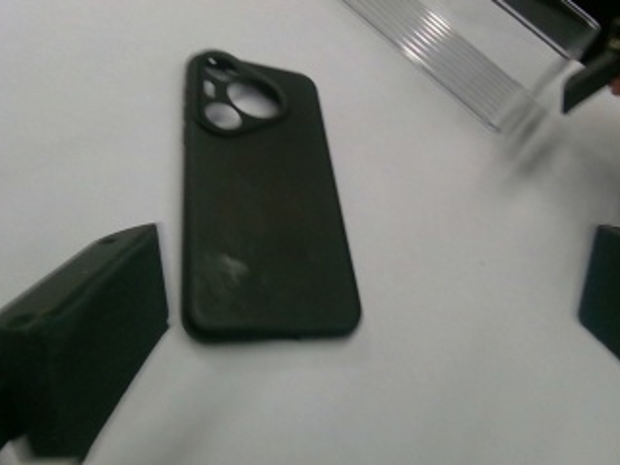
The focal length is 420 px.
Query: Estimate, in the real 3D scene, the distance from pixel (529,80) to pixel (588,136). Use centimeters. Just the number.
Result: 7.5
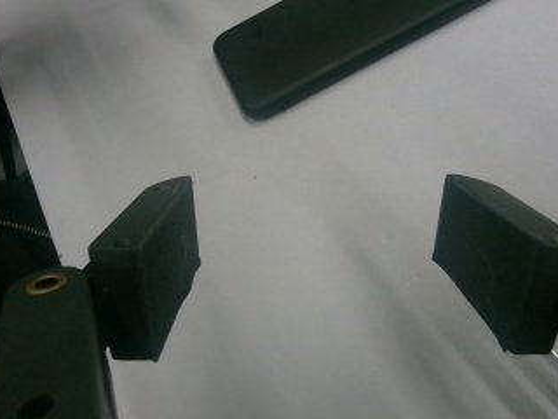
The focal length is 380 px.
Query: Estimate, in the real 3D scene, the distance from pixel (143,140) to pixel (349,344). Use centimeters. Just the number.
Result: 17.0
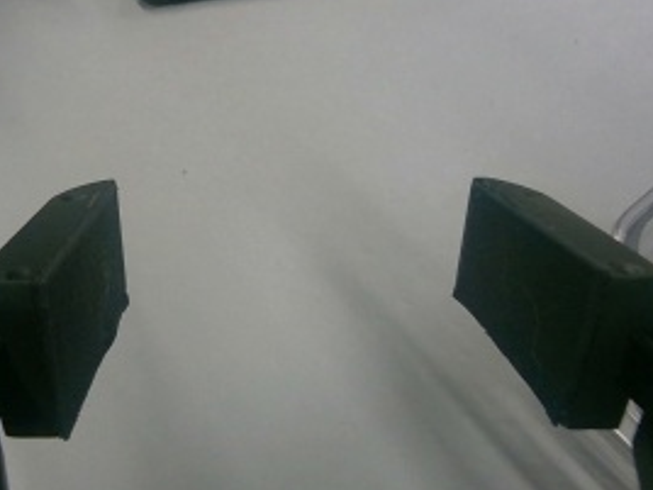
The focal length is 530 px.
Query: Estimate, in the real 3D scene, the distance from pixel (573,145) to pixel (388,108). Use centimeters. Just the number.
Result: 6.0
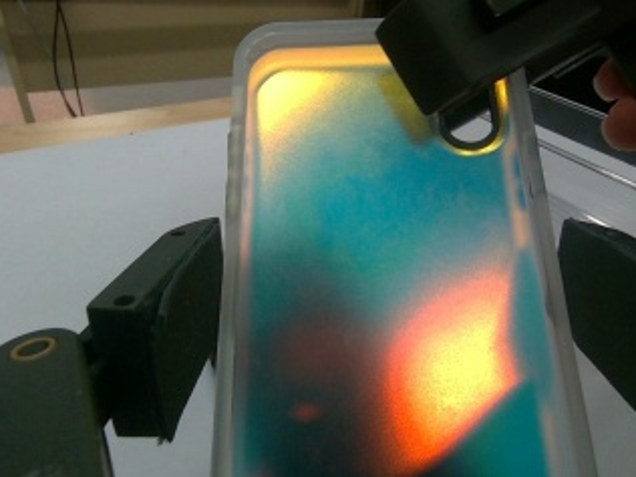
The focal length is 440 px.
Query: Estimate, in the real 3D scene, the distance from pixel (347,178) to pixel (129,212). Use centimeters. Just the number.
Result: 22.9
